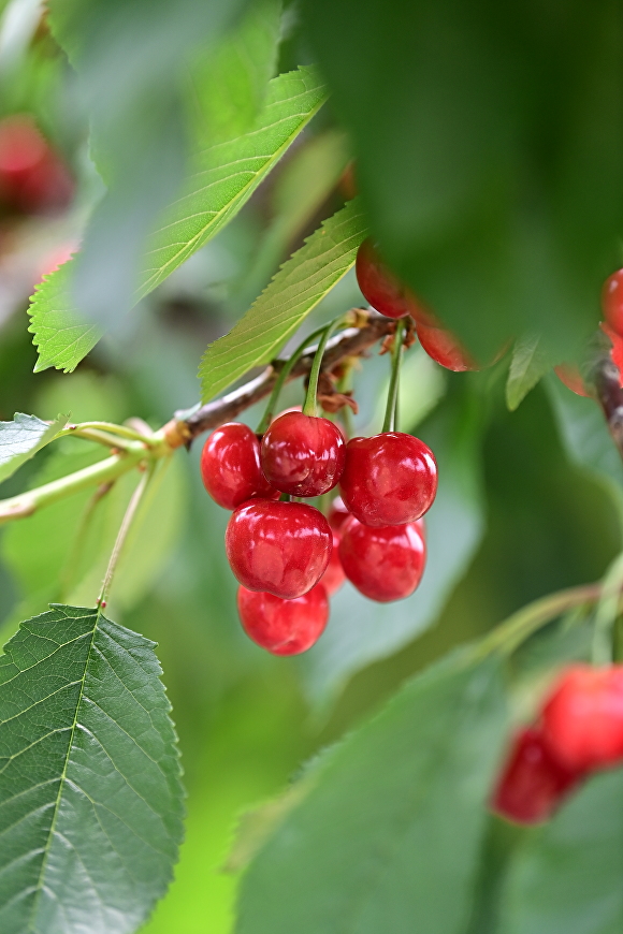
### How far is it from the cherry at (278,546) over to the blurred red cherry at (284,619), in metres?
Around 0.03 metres, point to point.

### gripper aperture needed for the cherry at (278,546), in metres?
The cherry at (278,546): about 0.02 metres.

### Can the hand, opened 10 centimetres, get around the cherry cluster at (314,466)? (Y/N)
Y

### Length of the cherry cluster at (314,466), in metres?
It's about 0.08 metres long.

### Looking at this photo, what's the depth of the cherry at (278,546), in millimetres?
That's 278 millimetres.

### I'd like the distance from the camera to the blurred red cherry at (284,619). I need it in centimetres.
30 centimetres from the camera.

